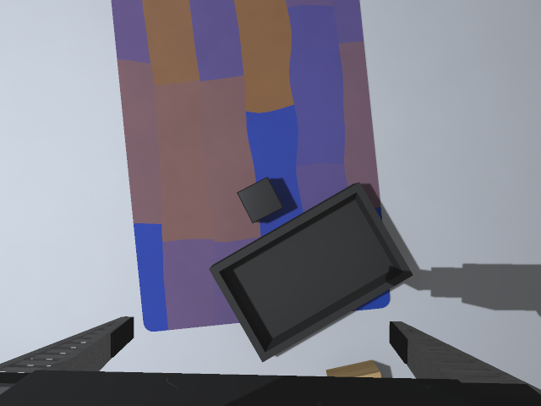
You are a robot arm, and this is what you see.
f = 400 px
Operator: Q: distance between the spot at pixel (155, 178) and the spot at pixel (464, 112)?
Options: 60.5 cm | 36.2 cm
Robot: 36.2 cm
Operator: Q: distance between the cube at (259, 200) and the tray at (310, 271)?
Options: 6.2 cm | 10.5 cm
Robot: 10.5 cm
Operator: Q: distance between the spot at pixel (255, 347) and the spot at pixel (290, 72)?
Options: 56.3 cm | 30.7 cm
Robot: 30.7 cm
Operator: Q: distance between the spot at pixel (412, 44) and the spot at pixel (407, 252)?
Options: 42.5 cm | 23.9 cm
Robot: 23.9 cm
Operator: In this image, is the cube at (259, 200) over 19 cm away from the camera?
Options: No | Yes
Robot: Yes
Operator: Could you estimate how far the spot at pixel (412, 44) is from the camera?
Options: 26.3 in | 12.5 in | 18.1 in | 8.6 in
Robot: 18.1 in
